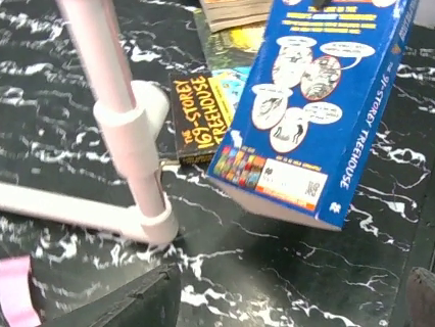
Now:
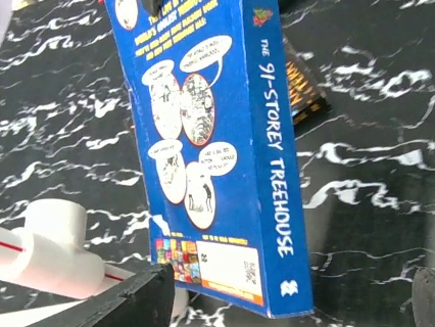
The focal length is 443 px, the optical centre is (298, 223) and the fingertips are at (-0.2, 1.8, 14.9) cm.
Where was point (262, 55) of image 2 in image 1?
[386, 70]
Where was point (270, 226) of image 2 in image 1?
[343, 165]
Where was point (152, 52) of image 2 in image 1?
[299, 28]
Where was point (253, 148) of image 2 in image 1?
[358, 117]
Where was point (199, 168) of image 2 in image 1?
[300, 113]
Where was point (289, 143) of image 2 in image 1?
[375, 125]
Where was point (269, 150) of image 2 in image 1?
[364, 123]
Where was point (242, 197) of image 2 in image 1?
[331, 142]
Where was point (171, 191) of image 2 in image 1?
[260, 119]
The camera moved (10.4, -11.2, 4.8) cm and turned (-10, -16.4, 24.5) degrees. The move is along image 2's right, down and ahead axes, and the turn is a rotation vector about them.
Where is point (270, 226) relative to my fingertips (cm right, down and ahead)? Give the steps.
Match in image 1: (343, 165)
Lens distortion: small
Corrected for the turn = (343, 165) rotated by (10, 16.4, -24.5) degrees = (430, 35)
Disparity in y = 35 − 226 = -191 px
Pixels from centre = 35 − 223 = -188 px
Depth = (focal length × move down − pixels from centre × move ahead) ÷ disparity = (443 × (-11.2) − (-188) × 4.8) ÷ (-191) = (-4961.6 − (-902.4)) ÷ (-191) = -4059.2 ÷ (-191) = 21.3 cm
Right of the camera = (x − centre x) × depth ÷ focal length = (270 − 298) × 21.3 ÷ 443 = -1.3 cm
Down from the camera = (y − centre y) × depth ÷ focal length = (226 − 223) × 21.3 ÷ 443 = 0.1 cm
From the fingertips = (right, down, depth) − fingertips = (-1.3, 0.1, 21.3) − (-0.2, 1.8, 14.9) = (-1.1, -1.7, 6.4) cm
Between the fingers? no
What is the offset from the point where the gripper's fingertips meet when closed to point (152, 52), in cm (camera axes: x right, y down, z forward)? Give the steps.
Match in image 1: (299, 28)
Lens distortion: small
Corrected for the turn = (299, 28) rotated by (10, 16.4, -24.5) degrees = (322, -83)
Disparity in x = 322 − 152 = 170 px
Pixels from centre = 322 − 298 = 24 px
Depth = (focal length × move right − pixels from centre × move ahead) ÷ disparity = (443 × 10.4 − 24 × 4.8) ÷ 170 = (4607.2 − 115.2) ÷ 170 = 4492 ÷ 170 = 26.4 cm
Right of the camera = (x − centre x) × depth ÷ focal length = (152 − 298) × 26.4 ÷ 443 = -8.7 cm
Down from the camera = (y − centre y) × depth ÷ focal length = (52 − 223) × 26.4 ÷ 443 = -10.2 cm
From the fingertips = (right, down, depth) − fingertips = (-8.7, -10.2, 26.4) − (-0.2, 1.8, 14.9) = (-8.5, -12.0, 11.5) cm
Between the fingers? no
